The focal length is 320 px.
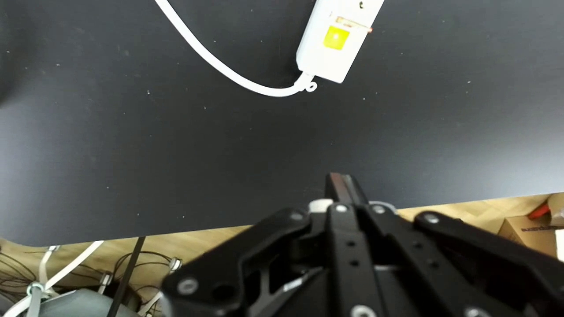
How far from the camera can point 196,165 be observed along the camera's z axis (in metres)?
0.449

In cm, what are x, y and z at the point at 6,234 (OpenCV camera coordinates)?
(-45.2, 12.2, 52.9)

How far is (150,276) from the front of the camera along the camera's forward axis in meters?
2.041

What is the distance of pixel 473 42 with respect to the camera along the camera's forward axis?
34.9 cm

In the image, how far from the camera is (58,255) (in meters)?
1.737

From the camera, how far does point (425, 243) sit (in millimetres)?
99

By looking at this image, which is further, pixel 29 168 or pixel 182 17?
pixel 29 168

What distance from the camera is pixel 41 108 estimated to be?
1.265 feet

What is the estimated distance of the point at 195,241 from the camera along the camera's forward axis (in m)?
1.831

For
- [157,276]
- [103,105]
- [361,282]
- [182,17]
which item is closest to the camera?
[361,282]

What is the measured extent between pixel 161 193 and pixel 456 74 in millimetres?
424

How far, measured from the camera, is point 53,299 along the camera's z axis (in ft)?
4.571

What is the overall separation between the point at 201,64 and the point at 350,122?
192mm

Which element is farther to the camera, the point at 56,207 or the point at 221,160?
the point at 56,207

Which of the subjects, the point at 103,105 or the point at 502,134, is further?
the point at 502,134

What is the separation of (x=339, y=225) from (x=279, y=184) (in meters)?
0.362

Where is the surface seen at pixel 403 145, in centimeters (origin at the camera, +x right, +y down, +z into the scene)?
(16.2, -2.0, 43.6)

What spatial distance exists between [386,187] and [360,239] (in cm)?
40.5

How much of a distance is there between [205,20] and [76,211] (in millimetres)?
373

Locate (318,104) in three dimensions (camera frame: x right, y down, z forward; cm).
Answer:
(4.2, -6.8, 39.2)

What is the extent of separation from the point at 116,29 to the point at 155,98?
8.1 cm

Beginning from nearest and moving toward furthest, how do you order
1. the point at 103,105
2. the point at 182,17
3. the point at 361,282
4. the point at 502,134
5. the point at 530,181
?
the point at 361,282
the point at 182,17
the point at 103,105
the point at 502,134
the point at 530,181

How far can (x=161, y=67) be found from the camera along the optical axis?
35.8 cm
